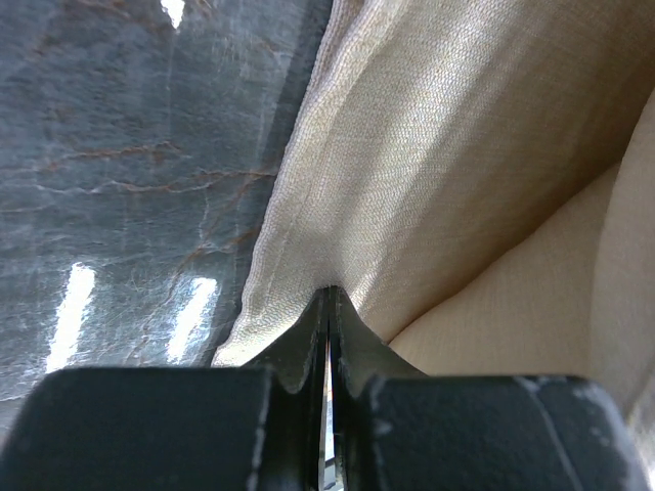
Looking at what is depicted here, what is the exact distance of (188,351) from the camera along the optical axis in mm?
129

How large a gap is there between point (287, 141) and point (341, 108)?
0.015 metres

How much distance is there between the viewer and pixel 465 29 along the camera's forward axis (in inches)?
3.94

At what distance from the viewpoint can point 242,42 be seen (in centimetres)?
7.3

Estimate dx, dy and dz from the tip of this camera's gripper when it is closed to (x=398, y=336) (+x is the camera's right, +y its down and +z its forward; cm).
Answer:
(3.4, 2.5, 4.9)

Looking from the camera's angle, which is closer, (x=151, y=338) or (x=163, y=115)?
(x=163, y=115)

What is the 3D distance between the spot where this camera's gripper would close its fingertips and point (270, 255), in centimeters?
4.0

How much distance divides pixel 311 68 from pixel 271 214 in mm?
38

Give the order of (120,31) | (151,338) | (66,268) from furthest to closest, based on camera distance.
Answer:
(151,338)
(66,268)
(120,31)

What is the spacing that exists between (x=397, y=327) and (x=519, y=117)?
10.9cm

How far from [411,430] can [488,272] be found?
178mm

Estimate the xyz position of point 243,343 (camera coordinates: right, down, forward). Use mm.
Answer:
(-31, 33, 139)

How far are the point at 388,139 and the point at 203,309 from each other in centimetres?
7.3

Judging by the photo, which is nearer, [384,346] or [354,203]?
[384,346]

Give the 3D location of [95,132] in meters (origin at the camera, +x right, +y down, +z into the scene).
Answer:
(-0.042, -0.020, 0.070)

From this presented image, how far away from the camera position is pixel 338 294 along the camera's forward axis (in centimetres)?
13.9

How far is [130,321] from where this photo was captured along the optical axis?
0.347ft

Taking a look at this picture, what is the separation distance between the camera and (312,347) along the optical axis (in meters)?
0.090

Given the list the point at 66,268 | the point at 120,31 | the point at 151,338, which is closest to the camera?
the point at 120,31

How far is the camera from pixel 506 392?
0.033 m

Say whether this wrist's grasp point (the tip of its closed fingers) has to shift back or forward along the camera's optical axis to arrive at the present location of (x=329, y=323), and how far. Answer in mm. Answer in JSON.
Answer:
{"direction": "back", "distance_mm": 38}

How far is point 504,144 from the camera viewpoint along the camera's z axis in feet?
0.484

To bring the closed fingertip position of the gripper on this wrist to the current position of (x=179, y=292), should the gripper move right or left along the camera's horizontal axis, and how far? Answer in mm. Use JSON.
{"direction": "left", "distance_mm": 40}

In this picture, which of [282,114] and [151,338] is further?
[151,338]

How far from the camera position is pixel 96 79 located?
64mm

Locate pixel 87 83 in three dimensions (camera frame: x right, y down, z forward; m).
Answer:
(-0.040, -0.026, 0.064)

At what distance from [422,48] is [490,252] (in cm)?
12.2
